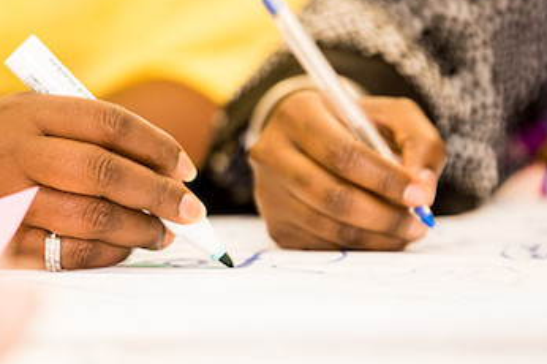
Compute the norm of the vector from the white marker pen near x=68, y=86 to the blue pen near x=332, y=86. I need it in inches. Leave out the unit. 4.9
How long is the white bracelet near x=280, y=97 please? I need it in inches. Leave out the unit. 2.5
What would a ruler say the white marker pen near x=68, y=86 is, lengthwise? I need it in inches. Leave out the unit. 5.3
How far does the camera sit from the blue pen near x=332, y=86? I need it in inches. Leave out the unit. 29.2
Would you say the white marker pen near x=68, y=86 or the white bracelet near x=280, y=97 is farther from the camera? white bracelet
